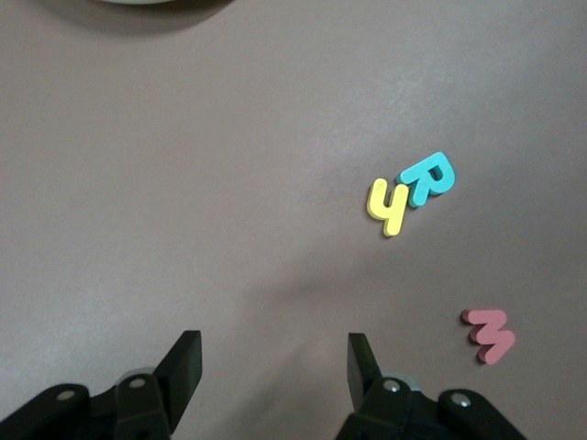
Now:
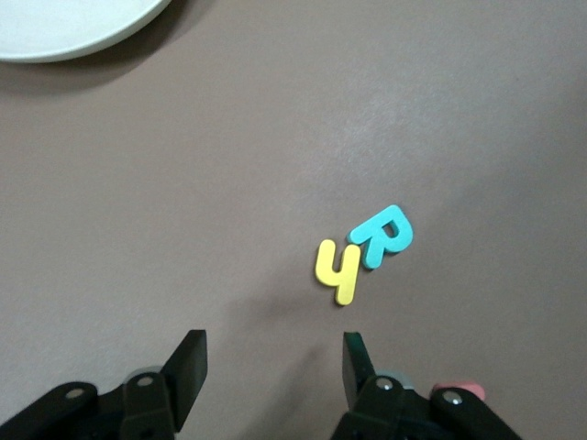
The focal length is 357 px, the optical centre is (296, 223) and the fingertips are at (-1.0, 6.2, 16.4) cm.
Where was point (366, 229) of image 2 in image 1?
[414, 172]
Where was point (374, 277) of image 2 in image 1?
[418, 214]
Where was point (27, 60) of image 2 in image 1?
out of view
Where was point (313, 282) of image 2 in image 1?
[365, 215]
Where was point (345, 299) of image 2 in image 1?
[393, 230]
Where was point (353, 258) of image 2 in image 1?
[402, 196]
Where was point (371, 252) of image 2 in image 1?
[417, 192]
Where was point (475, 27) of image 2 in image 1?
out of view
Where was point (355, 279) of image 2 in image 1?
[402, 213]
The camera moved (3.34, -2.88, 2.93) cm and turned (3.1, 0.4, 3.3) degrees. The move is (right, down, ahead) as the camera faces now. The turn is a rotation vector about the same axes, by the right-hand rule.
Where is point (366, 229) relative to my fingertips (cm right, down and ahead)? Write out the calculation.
Same point in image 1: (414, 172)
Lens distortion: small
Corrected for the turn = (414, 172) rotated by (-3.1, -0.4, -3.3) degrees = (408, 185)
Disparity in y = 185 - 229 = -44 px
Pixels from centre = 185 - 223 = -38 px
Depth = (focal length * move down - pixels from centre * move ahead) / disparity = (357 * (-2.88) - (-38) * 2.93) / (-44) = (-1028.16 - (-111.34)) / (-44) = -916.82 / (-44) = 20.8 cm
Right of the camera = (x - centre x) * depth / focal length = (366 - 296) * 20.8 / 357 = 4.1 cm
Down from the camera = (y - centre y) * depth / focal length = (229 - 223) * 20.8 / 357 = 0.3 cm
Offset = (right, down, depth) - fingertips = (4.1, 0.3, 20.8) - (-1.0, 6.2, 16.4) = (5.1, -5.9, 4.4) cm
If I closed now, would that point be between the fingertips? no
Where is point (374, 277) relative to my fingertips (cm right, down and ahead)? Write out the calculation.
Same point in image 1: (418, 214)
Lens distortion: small
Corrected for the turn = (418, 214) rotated by (-3.1, -0.4, -3.3) degrees = (415, 226)
Disparity in y = 226 - 277 = -51 px
Pixels from centre = 226 - 223 = 3 px
Depth = (focal length * move down - pixels from centre * move ahead) / disparity = (357 * (-2.88) - 3 * 2.93) / (-51) = (-1028.16 - 8.79) / (-51) = -1036.95 / (-51) = 20.3 cm
Right of the camera = (x - centre x) * depth / focal length = (374 - 296) * 20.3 / 357 = 4.4 cm
Down from the camera = (y - centre y) * depth / focal length = (277 - 223) * 20.3 / 357 = 3.1 cm
Offset = (right, down, depth) - fingertips = (4.4, 3.1, 20.3) - (-1.0, 6.2, 16.4) = (5.4, -3.1, 3.9) cm
If I closed now, would that point be between the fingertips? no
